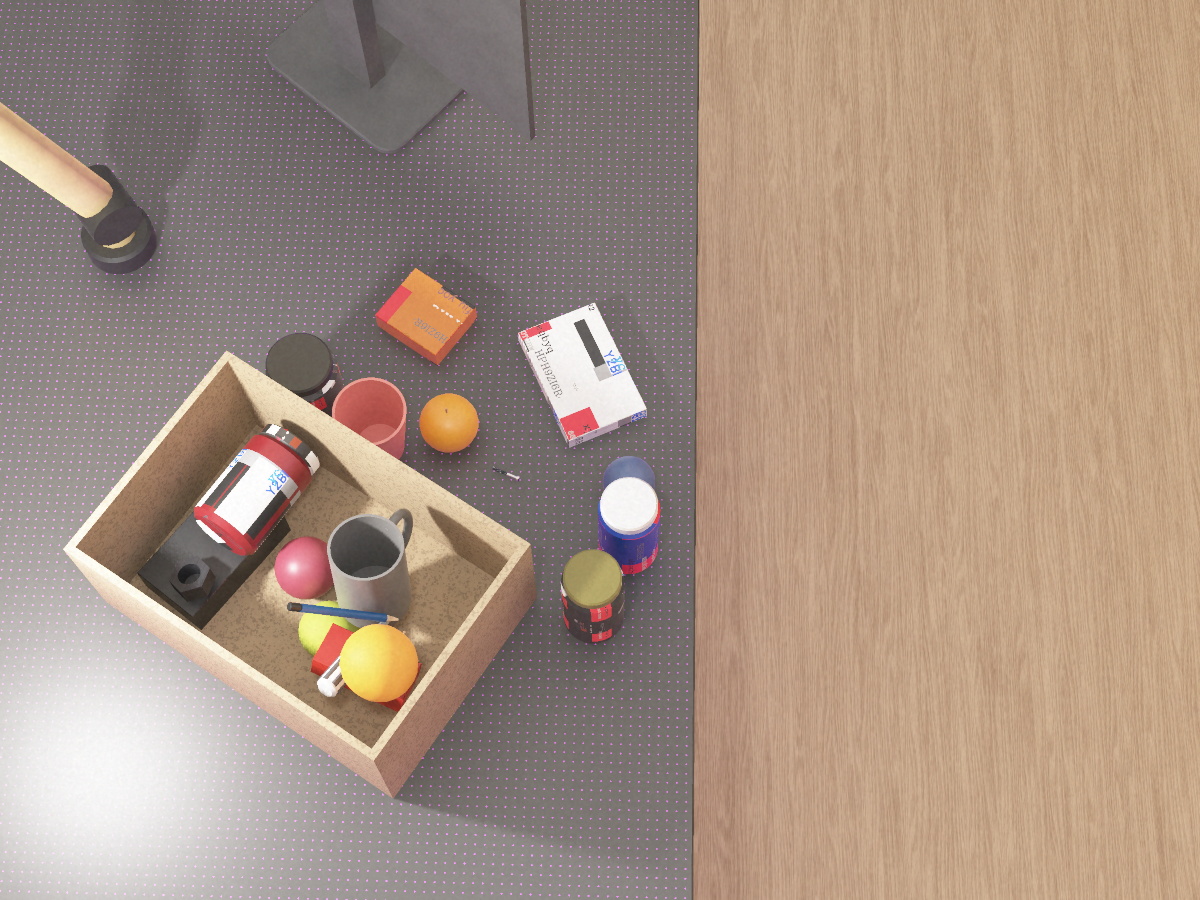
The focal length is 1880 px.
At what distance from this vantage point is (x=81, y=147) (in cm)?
222.3

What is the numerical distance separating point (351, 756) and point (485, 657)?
0.603ft

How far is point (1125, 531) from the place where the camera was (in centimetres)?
275.3

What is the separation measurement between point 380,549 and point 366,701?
164 mm

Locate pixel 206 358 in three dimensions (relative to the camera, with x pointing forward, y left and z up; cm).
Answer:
(211.7, 44.3, 10.3)

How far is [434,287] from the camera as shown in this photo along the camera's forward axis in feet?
6.945

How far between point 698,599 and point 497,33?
3.410ft

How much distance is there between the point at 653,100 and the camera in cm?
224.3

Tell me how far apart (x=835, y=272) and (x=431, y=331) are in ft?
3.288

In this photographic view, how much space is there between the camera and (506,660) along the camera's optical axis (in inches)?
77.98

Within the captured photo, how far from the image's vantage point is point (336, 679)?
6.023 ft

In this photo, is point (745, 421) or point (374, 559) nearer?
point (374, 559)

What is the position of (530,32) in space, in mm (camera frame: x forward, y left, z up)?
(2281, 84, 507)

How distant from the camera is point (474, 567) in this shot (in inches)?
79.41

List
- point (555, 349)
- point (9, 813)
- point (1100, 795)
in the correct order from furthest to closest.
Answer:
1. point (1100, 795)
2. point (555, 349)
3. point (9, 813)

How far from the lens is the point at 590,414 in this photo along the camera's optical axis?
206.5 centimetres

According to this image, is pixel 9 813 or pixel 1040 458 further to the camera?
pixel 1040 458
